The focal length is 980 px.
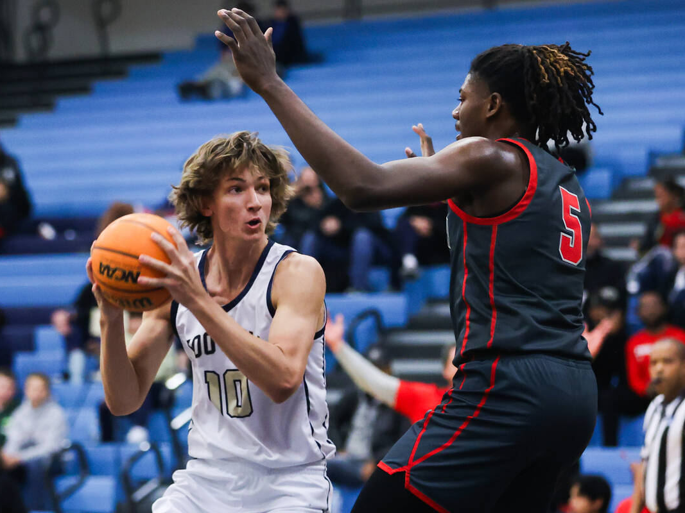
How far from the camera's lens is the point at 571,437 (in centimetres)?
268

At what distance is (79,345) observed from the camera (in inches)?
356

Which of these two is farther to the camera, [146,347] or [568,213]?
[146,347]

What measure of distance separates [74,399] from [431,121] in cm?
524

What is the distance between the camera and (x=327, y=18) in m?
16.1

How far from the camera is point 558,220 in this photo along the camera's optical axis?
106 inches

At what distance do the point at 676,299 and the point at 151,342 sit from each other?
16.6 feet

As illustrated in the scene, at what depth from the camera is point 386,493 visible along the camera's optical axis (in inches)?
106

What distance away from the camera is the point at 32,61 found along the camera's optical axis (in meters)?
16.8

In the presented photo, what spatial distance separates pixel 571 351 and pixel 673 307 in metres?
4.92

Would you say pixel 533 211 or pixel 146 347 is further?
pixel 146 347

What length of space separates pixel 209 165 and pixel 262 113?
10046 millimetres

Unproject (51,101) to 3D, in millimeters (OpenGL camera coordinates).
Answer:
(-4648, 2478, -15728)

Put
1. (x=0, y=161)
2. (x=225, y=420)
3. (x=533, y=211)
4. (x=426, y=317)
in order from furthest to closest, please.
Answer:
(x=0, y=161), (x=426, y=317), (x=225, y=420), (x=533, y=211)

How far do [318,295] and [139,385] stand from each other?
2.33ft

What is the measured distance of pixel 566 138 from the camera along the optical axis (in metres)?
2.97

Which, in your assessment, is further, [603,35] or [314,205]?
[603,35]

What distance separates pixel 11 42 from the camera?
663 inches

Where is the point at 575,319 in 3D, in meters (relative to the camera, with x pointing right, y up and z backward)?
(0.66, -0.18, -2.76)

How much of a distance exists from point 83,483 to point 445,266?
3632mm

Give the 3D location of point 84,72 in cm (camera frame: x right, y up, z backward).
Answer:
(-435, 311, -1659)

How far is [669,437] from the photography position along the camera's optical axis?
5259 mm

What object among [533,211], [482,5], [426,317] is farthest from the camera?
[482,5]
